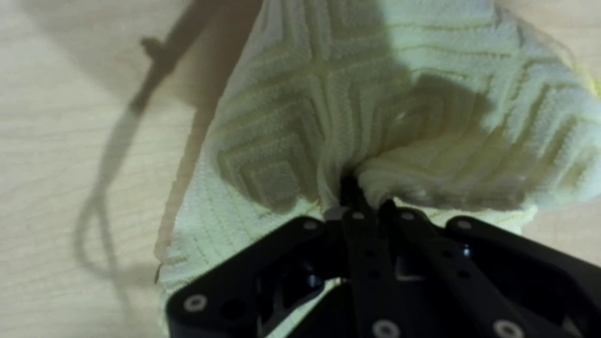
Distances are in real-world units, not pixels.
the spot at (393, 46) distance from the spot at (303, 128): 5.3 cm
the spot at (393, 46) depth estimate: 14.9 cm
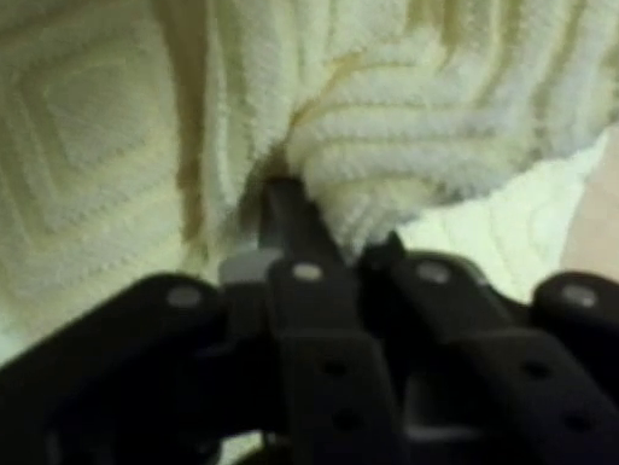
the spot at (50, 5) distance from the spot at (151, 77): 2.4 cm
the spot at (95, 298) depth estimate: 16.9 cm
